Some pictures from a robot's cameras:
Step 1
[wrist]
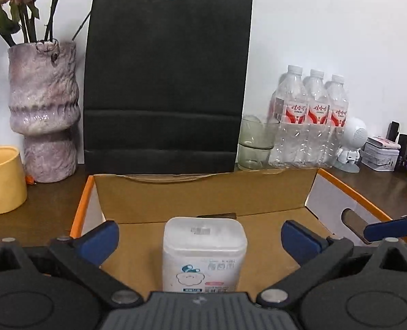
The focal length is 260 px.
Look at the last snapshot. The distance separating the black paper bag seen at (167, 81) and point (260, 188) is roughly 21.1 centimeters.
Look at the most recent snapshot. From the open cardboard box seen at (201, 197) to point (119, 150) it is 15.9 centimeters.
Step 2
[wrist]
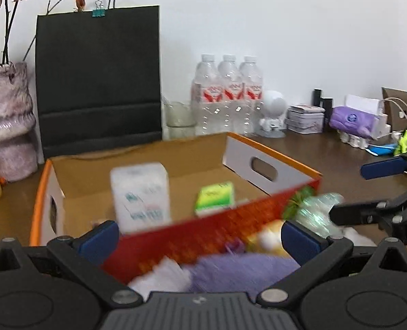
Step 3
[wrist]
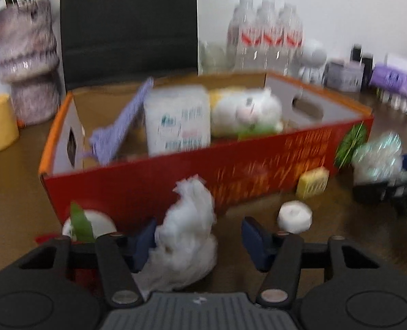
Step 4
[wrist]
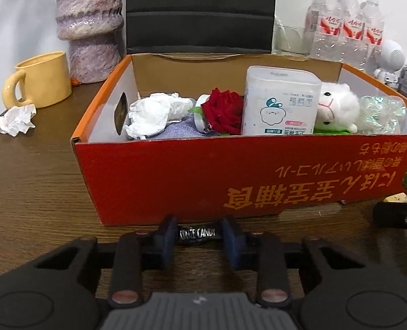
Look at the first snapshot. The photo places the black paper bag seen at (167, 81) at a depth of 37.3 centimeters.
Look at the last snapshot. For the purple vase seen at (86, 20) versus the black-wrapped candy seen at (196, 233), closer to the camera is the black-wrapped candy.
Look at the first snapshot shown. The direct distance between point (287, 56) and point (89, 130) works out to 43.0 centimeters.
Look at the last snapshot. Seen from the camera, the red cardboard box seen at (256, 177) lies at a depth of 15.2 centimeters.
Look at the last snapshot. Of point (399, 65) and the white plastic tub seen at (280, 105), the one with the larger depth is point (399, 65).
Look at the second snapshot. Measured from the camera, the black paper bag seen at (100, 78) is 44.4 centimeters away.
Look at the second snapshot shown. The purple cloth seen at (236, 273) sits 19.8 centimeters from the camera.
